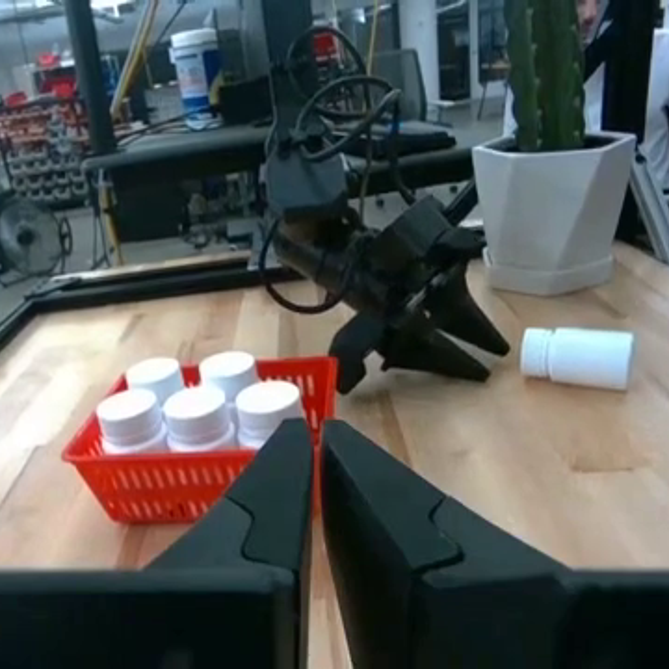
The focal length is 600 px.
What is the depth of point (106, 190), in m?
1.018
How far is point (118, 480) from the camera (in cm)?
33.5
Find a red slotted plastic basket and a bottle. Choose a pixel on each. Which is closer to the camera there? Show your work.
Red slotted plastic basket: at (153, 489), depth ≈ 33.5 cm
Bottle: at (575, 355), depth ≈ 39.3 cm
Compare the depths: 33.5 < 39.3
Answer: red slotted plastic basket
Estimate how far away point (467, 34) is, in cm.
310.1
